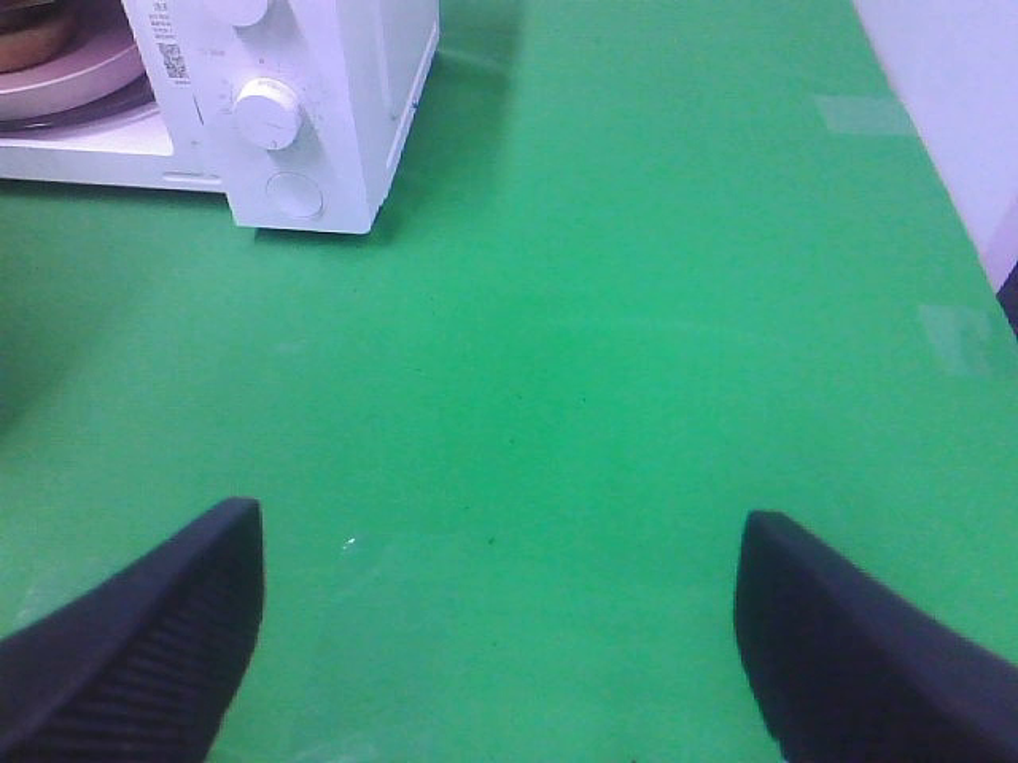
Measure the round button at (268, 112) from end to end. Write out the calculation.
True span ≈ 3.9 cm
Endpoints: (253, 144), (283, 84)
Apparent span = √((283 − 253)² + (144 − 84)²) = 67 px
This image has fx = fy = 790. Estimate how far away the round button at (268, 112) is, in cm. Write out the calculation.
Distance from the camera = focal length × true span ÷ apparent span = 790 × 3.9 ÷ 67 = 46.0 cm
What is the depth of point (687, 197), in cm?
57.7
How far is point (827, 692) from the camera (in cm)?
10.1
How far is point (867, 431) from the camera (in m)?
0.440
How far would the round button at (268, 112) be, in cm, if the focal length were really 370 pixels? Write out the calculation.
Distance from the camera = focal length × true span ÷ apparent span = 370 × 3.9 ÷ 67 = 21.5 cm
